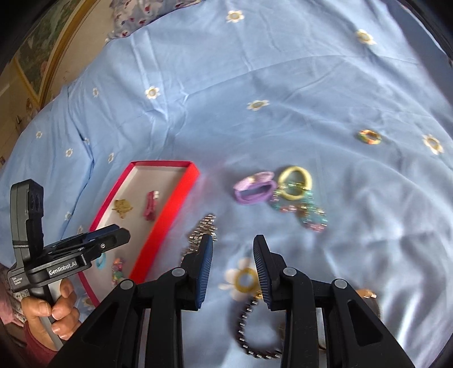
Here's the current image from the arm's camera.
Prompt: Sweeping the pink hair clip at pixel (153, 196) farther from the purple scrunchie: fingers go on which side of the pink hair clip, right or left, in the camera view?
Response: right

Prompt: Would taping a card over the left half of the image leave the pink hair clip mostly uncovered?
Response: no

